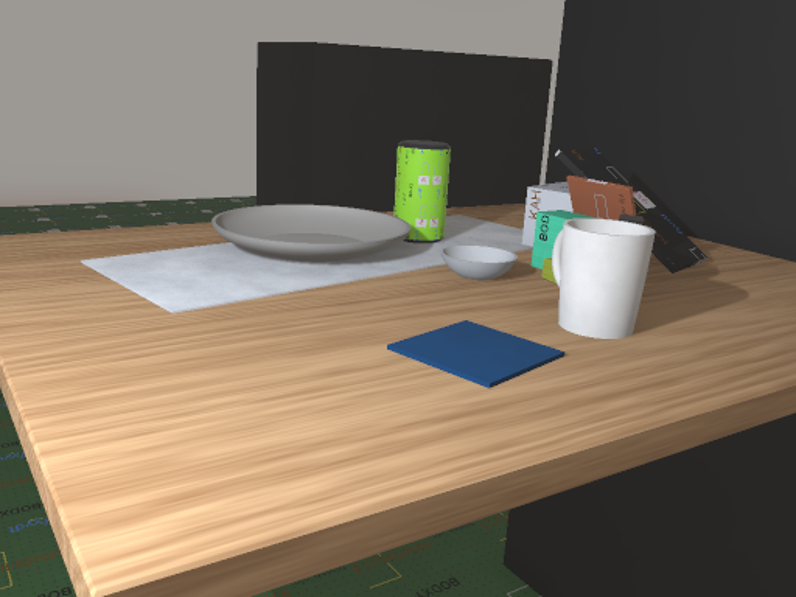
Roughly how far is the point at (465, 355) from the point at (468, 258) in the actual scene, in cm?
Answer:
about 28.9 cm
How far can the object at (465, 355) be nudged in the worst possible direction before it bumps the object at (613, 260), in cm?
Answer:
about 5.6 cm
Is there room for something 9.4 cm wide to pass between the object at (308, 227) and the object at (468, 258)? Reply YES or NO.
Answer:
NO
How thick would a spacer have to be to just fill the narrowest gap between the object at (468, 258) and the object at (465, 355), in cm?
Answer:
about 13.2 cm
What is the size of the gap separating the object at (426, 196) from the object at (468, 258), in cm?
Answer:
about 10.1 cm
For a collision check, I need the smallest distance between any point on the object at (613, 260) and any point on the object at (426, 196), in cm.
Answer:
about 24.8 cm
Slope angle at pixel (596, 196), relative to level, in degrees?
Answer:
about 66°
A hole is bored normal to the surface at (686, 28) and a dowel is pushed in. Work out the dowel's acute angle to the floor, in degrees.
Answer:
about 0°
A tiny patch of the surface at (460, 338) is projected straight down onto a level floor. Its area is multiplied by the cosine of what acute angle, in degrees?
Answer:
about 0°
